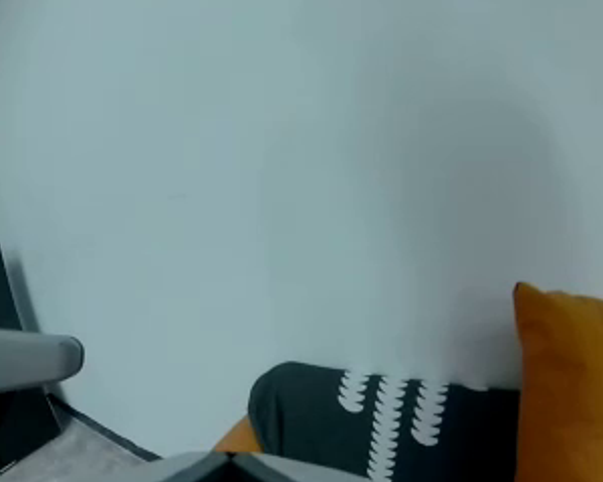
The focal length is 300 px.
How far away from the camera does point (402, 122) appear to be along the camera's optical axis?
45.0 centimetres

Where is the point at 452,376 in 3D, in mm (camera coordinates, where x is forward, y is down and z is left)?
(460, 207, -255)

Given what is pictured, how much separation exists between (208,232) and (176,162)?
0.553 ft

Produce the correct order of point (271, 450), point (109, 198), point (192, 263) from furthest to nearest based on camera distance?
point (109, 198) > point (192, 263) > point (271, 450)

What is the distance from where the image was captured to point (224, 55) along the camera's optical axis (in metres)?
0.535

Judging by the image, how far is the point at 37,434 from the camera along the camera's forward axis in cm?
95.1

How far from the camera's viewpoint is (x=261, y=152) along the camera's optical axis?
54.0cm

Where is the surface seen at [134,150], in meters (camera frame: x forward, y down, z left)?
(0.656, -0.229, 0.381)

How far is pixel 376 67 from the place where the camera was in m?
0.450

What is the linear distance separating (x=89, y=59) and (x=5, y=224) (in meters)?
1.020

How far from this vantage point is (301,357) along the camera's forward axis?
56.4cm

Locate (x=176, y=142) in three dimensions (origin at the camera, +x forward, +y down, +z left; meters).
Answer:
(0.605, -0.214, 0.251)

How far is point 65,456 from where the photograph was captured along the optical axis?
0.928m

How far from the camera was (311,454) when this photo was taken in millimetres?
472

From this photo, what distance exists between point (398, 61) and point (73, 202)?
0.911m

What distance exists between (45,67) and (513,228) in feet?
4.281

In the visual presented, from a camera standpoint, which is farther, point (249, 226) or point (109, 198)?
point (109, 198)

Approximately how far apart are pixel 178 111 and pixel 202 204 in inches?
7.97

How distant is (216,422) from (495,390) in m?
0.641

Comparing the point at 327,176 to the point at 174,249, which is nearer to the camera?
the point at 327,176

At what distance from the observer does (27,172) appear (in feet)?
2.952

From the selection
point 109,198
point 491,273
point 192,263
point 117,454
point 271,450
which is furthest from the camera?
point 117,454

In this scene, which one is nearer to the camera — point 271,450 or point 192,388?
point 271,450
